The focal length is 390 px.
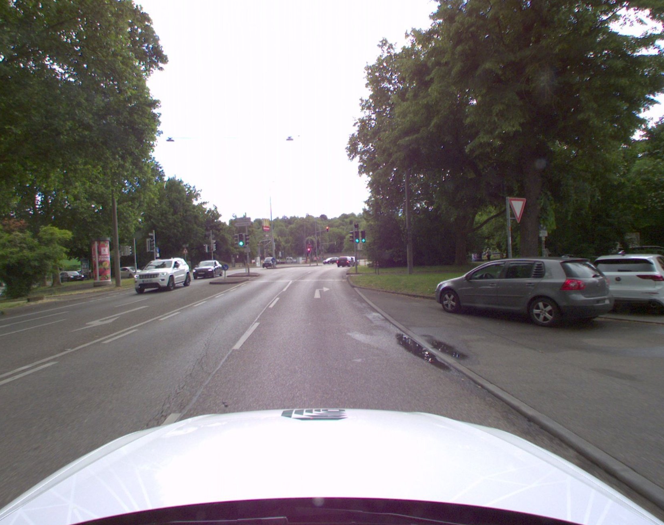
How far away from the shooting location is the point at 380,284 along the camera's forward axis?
18019 mm

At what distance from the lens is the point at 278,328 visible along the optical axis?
29.6ft

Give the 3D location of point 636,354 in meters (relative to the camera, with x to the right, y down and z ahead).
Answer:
(4.51, 1.34, 6.11)

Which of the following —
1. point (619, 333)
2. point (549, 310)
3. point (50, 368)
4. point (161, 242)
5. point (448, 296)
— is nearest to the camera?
point (50, 368)

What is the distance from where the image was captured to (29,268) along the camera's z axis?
24.5m

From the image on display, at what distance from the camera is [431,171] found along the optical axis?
20.2 m

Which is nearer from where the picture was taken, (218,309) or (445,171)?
(218,309)

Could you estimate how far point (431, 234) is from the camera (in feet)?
123

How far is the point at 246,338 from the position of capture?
7827 mm

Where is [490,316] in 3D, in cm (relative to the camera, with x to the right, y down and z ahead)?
(385, 131, 981)

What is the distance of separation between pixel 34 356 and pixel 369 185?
83.6 ft

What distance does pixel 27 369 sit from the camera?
5569 mm

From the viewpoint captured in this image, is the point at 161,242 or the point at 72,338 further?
the point at 161,242

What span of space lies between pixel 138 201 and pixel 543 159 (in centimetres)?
3637

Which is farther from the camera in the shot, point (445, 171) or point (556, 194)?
point (445, 171)

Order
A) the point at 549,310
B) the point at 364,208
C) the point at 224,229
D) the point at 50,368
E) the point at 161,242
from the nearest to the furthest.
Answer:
the point at 50,368 → the point at 549,310 → the point at 364,208 → the point at 161,242 → the point at 224,229

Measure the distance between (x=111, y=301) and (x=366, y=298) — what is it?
11517 mm

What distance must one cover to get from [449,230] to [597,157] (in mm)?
23334

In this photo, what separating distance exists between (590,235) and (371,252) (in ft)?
60.0

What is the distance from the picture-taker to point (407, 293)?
49.3 feet

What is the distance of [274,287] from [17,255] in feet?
57.0

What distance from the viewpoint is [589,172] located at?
19531mm

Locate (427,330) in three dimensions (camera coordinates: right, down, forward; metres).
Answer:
(1.98, 1.41, 8.37)
